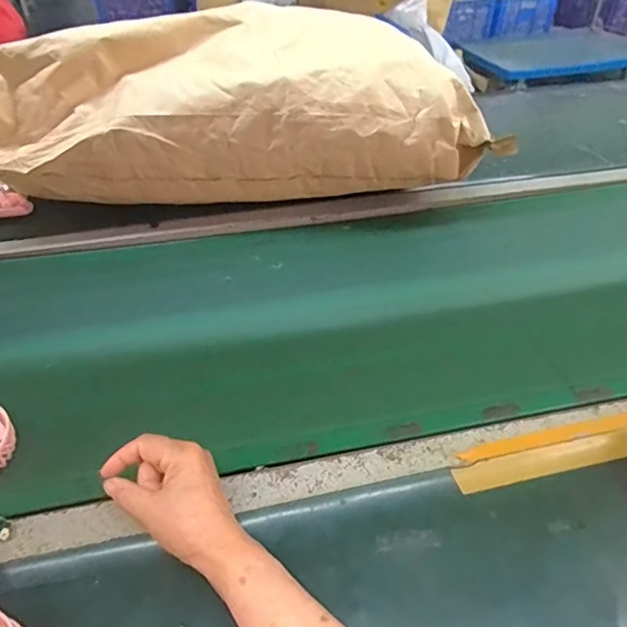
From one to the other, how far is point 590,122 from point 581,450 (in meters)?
0.849

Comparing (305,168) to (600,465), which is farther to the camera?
(305,168)

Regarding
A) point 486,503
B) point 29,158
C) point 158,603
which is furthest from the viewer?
point 29,158

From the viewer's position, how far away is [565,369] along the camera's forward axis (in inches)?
23.34

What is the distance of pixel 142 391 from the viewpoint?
568mm

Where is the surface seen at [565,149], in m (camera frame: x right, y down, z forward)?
(0.489, -0.319, 0.980)

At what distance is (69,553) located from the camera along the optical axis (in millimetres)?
430

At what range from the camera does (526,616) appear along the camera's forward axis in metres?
0.401

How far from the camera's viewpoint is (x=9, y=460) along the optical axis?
0.507 m

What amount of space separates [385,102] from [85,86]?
1.463ft

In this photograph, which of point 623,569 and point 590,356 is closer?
point 623,569

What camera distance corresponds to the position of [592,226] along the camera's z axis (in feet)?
2.557

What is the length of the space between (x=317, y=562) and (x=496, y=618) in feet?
0.471

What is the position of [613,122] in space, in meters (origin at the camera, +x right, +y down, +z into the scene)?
(0.633, -0.405, 1.066)

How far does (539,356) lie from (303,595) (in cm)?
39.4

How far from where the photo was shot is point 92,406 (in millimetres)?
566

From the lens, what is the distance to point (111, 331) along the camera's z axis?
0.635 m

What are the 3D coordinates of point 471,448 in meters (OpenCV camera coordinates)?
(0.153, 0.130, 0.501)

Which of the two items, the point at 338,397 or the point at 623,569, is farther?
the point at 338,397

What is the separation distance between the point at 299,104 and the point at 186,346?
37.8cm

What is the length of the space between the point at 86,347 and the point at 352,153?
17.93 inches

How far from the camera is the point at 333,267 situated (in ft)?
2.365

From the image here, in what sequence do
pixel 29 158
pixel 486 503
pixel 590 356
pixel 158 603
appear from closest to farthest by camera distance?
pixel 158 603 < pixel 486 503 < pixel 590 356 < pixel 29 158
